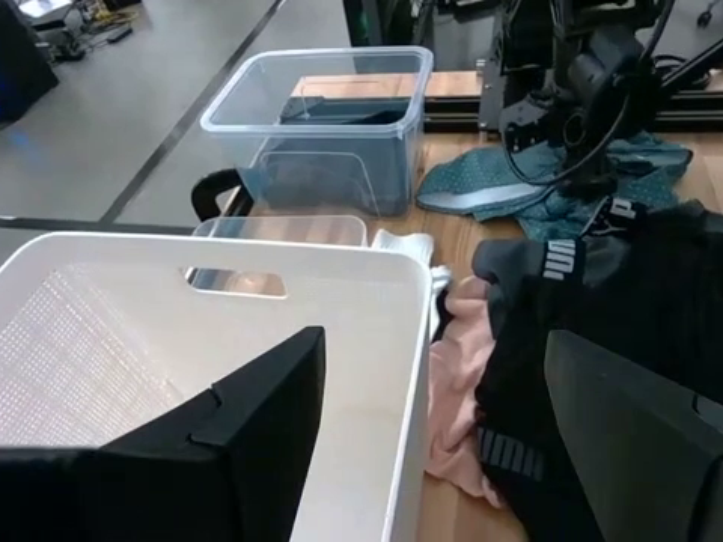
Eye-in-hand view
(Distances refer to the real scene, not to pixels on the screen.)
spatial distance the spot at (x=152, y=405) to the spot at (x=618, y=279) ... 458 mm
the spot at (x=722, y=410) distance from viewpoint ... 67 mm
the spot at (x=167, y=115) depth beyond the spot at (x=152, y=405) ... 2285 mm
Euclidean the spot at (x=247, y=464)–the spot at (x=722, y=410) ... 67 mm
distance from camera to the spot at (x=666, y=298) ... 424 mm
farthest of the spot at (x=487, y=92) and the spot at (x=618, y=279) ... The spot at (x=487, y=92)
depth to the spot at (x=247, y=464) ... 65 mm
spatial distance the spot at (x=666, y=298) to the spot at (x=487, y=92) ... 452 mm
